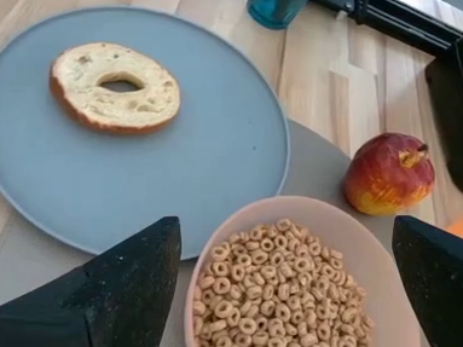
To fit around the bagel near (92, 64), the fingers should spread 11 cm.
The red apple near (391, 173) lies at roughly 34 cm from the camera.
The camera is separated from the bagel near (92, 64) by 34 cm.
